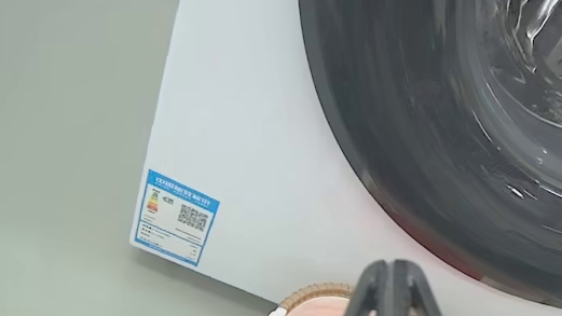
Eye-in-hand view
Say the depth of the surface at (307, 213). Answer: Along the camera's viewing axis, the surface at (307, 213) is 47.9 cm out.
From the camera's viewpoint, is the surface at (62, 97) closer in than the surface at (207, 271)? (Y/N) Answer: N
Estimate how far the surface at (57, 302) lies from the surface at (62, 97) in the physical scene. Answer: The straight-line distance between the surface at (62, 97) and the surface at (57, 302) is 29.4 cm.
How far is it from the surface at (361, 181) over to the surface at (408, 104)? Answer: Going straight from the surface at (361, 181) to the surface at (408, 104) covers 7.5 cm.
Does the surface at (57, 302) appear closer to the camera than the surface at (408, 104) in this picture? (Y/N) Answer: N
